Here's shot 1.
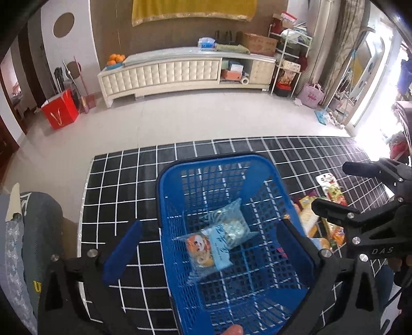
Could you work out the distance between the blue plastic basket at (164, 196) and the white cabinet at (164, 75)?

1328 mm

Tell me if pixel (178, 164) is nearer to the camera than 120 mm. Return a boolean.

false

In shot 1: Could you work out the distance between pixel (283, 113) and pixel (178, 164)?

1430 mm

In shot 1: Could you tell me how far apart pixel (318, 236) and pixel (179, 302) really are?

329 mm

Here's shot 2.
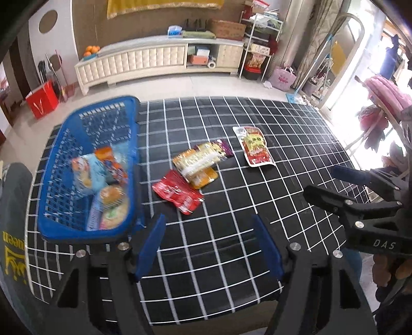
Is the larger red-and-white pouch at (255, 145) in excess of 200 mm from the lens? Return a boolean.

true

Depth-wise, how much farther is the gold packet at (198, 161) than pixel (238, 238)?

49 mm

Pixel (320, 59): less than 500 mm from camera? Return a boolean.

false

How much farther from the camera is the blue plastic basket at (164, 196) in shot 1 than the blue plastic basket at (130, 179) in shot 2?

28 mm

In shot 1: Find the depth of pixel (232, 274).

243 mm

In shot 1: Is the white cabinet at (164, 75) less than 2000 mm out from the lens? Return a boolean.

true

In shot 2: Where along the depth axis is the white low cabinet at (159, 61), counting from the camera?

1162 mm

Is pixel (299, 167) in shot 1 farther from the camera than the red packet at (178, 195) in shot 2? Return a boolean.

true

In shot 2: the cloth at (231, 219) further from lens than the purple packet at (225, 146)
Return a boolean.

false

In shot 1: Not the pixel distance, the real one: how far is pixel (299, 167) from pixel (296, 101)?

1458 mm

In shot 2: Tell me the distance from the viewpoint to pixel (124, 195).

240 mm

